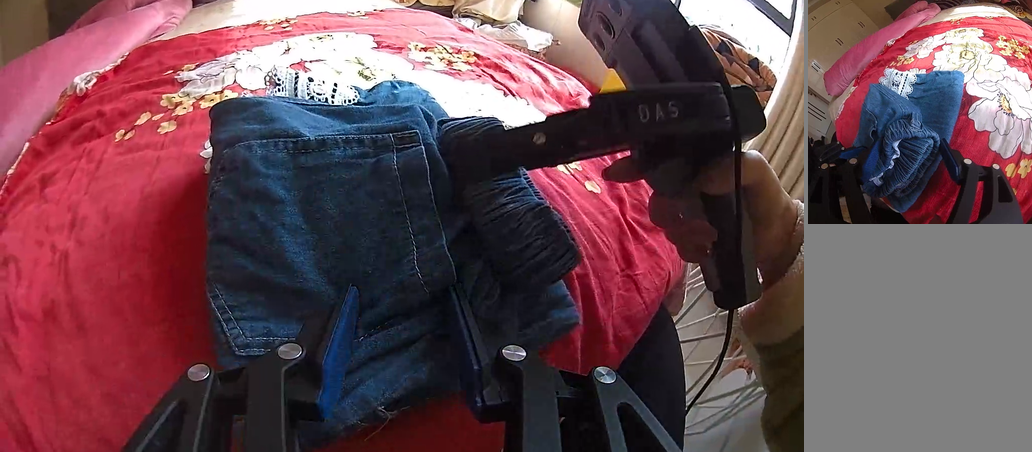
<question>farther from camera: the pink plush blanket located at x=870, y=51 or the bunched waistband located at x=909, y=148?</question>
<answer>pink plush blanket</answer>
<question>farther from camera: point x=964, y=162 or point x=859, y=86?</question>
<answer>point x=859, y=86</answer>
<question>farther from camera: point x=978, y=135 or point x=937, y=102?</question>
<answer>point x=937, y=102</answer>
<question>farther from camera: point x=822, y=120 or point x=986, y=44?</question>
<answer>point x=822, y=120</answer>
